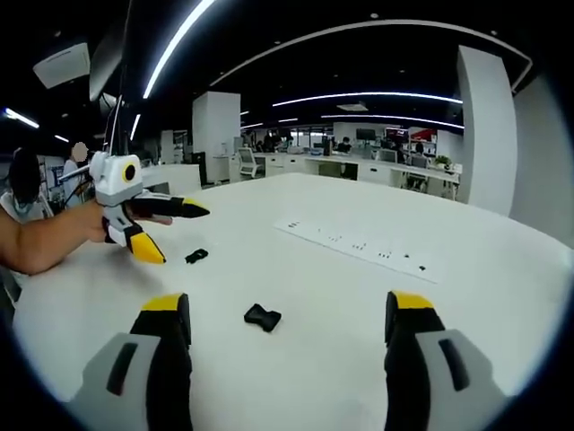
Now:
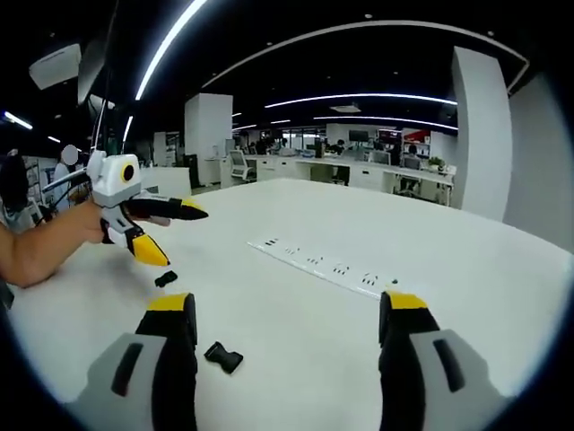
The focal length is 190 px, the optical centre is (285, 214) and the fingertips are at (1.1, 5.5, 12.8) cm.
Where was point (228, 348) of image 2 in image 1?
[266, 308]
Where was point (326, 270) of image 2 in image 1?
[344, 246]
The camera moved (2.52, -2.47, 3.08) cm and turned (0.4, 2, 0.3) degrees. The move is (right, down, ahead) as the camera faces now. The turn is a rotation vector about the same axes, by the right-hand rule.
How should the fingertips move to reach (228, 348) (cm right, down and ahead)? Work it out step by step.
Match in image 1: (266, 308)
Lens distortion: too large to triangulate
Depth ≈ 12.8 cm
Right of the camera ≈ -4.9 cm
Down from the camera ≈ 11.4 cm
From the fingertips = (right, down, depth) - fingertips = (-4.9, 11.4, 12.8) - (1.1, 5.5, 12.8) = (-6.0, 5.9, 0.0) cm
Between the fingers? no
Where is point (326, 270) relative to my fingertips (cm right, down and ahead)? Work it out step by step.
Match in image 1: (344, 246)
Lens distortion: too large to triangulate
Depth ≈ 23.9 cm
Right of the camera ≈ 5.3 cm
Down from the camera ≈ 7.4 cm
From the fingertips = (right, down, depth) - fingertips = (5.3, 7.4, 23.9) - (1.1, 5.5, 12.8) = (4.2, 1.9, 11.1) cm
Between the fingers? no
